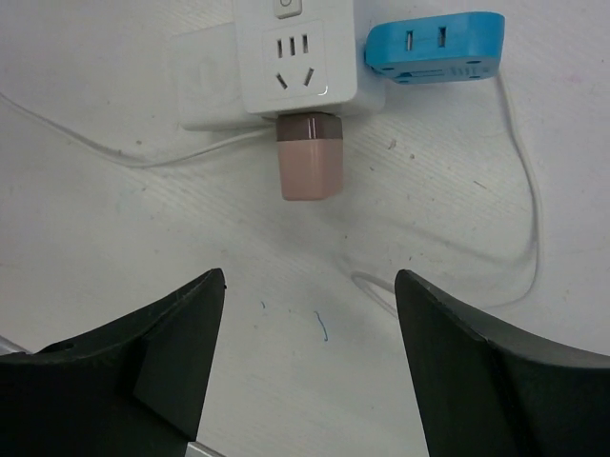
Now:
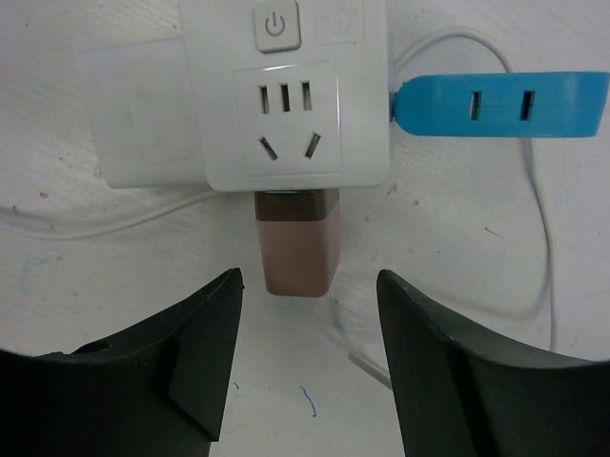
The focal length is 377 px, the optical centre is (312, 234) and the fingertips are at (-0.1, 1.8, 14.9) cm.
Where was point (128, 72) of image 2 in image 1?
[199, 47]
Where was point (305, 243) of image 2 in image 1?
[309, 157]
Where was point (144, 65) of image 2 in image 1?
[210, 41]
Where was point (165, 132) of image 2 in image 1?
[221, 85]
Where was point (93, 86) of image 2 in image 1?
[178, 57]
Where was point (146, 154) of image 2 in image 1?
[208, 101]
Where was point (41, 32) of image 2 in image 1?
[150, 32]
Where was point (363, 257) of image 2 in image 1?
[369, 200]
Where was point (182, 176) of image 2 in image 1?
[230, 115]
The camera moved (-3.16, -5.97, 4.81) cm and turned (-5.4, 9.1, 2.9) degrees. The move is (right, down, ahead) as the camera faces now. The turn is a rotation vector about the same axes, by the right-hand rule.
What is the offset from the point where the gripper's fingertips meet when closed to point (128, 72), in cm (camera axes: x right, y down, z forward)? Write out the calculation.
In image 1: (199, 47)
Lens distortion: small
Without the rotation = (199, 47) rotated by (5.4, -9.1, -2.9) degrees = (109, -6)
Shift in y = -6 - 72 = -78 px
Pixels from centre = -6 - 234 = -240 px
Depth = (focal length × move down - pixels from centre × move ahead) / shift = (377 × (-5.97) - (-240) × 4.81) / (-78) = (-2250.69 - (-1154.4)) / (-78) = -1096.29 / (-78) = 14.1 cm
Right of the camera = (x - centre x) × depth / focal length = (128 - 312) × 14.1 / 377 = -6.9 cm
Down from the camera = (y - centre y) × depth / focal length = (72 - 234) × 14.1 / 377 = -6.1 cm
Offset = (right, down, depth) - fingertips = (-6.9, -6.1, 14.1) - (-0.1, 1.8, 14.9) = (-6.8, -7.9, -0.8) cm
Between the fingers? no
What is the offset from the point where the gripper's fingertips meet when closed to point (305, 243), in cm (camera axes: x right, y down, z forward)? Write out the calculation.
In image 1: (309, 157)
Lens distortion: small
Without the rotation = (309, 157) rotated by (5.4, -9.1, -2.9) degrees = (243, 119)
Shift in y = 119 - 243 = -124 px
Pixels from centre = 119 - 234 = -115 px
Depth = (focal length × move down - pixels from centre × move ahead) / shift = (377 × (-5.97) - (-115) × 4.81) / (-124) = (-2250.69 - (-553.15)) / (-124) = -1697.54 / (-124) = 13.7 cm
Right of the camera = (x - centre x) × depth / focal length = (305 - 312) × 13.7 / 377 = -0.3 cm
Down from the camera = (y - centre y) × depth / focal length = (243 - 234) × 13.7 / 377 = 0.3 cm
Offset = (right, down, depth) - fingertips = (-0.3, 0.3, 13.7) - (-0.1, 1.8, 14.9) = (-0.2, -1.5, -1.2) cm
Between the fingers? no
